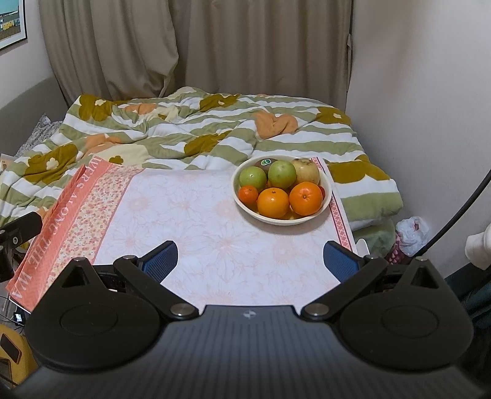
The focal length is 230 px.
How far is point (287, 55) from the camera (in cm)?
130.6
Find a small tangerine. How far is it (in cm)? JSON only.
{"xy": [248, 194], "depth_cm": 41.1}
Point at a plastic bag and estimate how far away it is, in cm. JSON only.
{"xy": [411, 230], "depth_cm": 69.7}
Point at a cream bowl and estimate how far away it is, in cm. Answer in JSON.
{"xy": [281, 218], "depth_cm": 41.1}
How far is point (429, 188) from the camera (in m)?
0.662
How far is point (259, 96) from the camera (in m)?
1.359
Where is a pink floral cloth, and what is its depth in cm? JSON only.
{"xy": [196, 221], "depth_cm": 42.5}
